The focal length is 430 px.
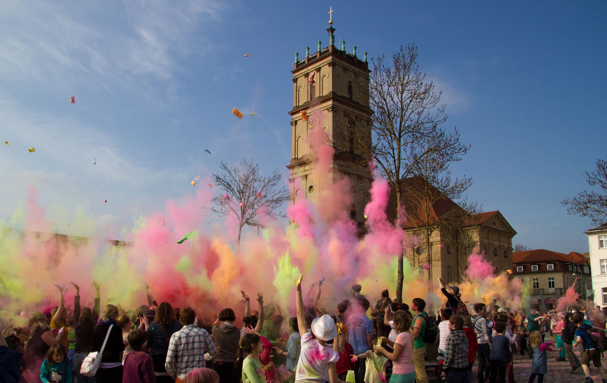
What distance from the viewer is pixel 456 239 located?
44.3m

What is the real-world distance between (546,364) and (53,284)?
13.0 meters

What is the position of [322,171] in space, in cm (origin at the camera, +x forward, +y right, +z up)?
(4041, 179, 187)

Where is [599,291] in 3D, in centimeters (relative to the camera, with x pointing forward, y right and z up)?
(5003, 3437, -1160)

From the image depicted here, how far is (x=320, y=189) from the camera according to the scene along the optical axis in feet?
93.6

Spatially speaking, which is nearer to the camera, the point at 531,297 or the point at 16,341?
the point at 16,341

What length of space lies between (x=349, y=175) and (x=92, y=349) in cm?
3808

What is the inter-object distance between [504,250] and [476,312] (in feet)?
180

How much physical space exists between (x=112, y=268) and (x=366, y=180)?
106 ft

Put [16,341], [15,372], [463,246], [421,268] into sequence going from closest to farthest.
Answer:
1. [15,372]
2. [16,341]
3. [421,268]
4. [463,246]

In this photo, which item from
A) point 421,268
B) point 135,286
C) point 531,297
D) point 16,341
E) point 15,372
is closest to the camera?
point 15,372

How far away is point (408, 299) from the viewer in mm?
23781

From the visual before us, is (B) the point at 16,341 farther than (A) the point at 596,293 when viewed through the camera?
No

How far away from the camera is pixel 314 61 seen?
47.1m

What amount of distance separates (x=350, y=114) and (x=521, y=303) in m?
21.9

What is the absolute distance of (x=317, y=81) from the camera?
1841 inches

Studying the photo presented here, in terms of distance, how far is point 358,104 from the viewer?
145 ft

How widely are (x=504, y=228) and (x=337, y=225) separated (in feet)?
149

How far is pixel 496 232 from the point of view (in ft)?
192

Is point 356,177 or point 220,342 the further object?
point 356,177

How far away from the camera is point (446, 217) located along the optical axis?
2291 centimetres

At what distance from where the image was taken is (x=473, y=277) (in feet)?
133

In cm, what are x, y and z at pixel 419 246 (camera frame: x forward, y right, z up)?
(3297, 888, -424)
